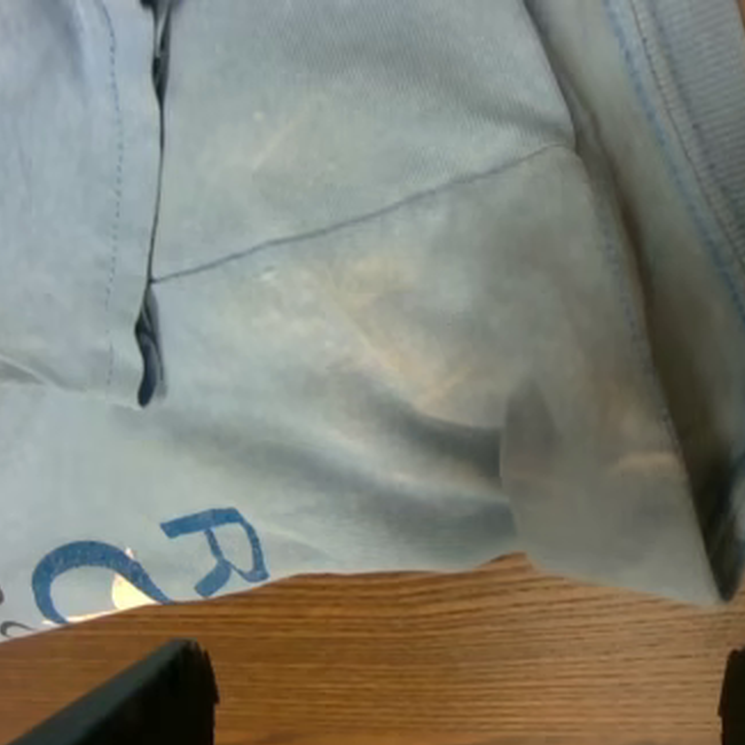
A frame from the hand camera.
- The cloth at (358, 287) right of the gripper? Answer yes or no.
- no
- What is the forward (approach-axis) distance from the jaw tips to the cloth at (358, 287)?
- 9.3 cm
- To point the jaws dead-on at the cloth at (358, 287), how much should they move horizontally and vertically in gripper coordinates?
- left by 2.5 cm, up by 2.6 cm
